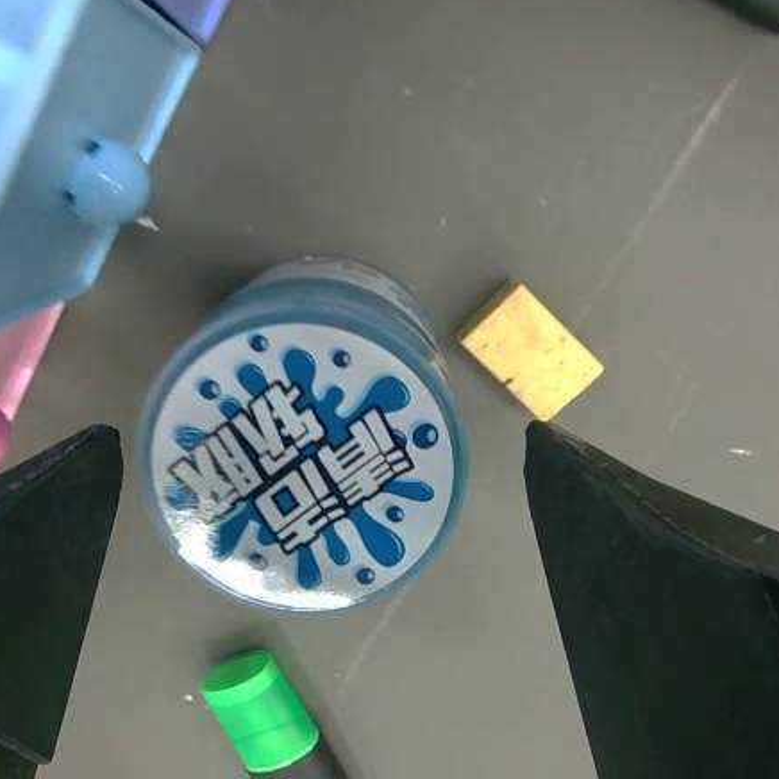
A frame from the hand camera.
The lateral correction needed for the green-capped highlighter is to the left.
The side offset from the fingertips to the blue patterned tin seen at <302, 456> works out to 0.3 cm to the left.
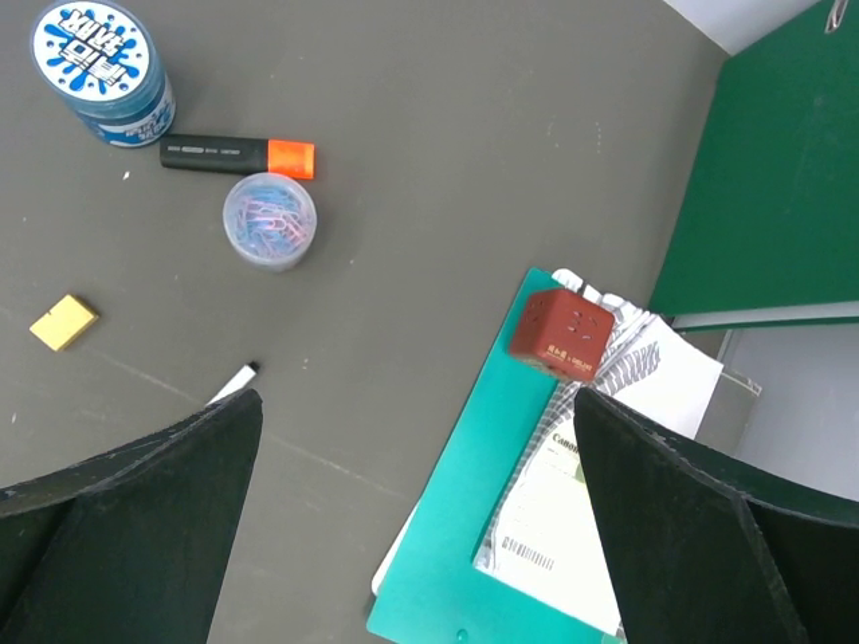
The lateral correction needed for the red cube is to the right.
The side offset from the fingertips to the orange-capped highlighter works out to 13.7 cm to the left.
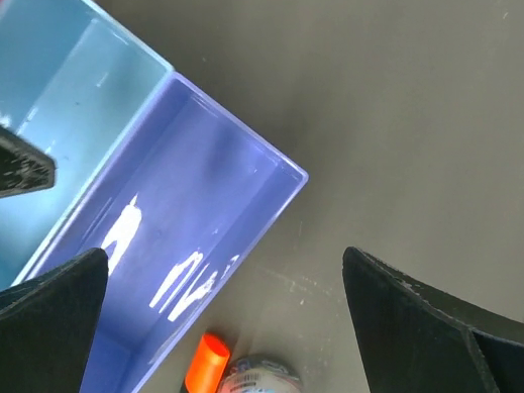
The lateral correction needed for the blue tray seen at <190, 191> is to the left.
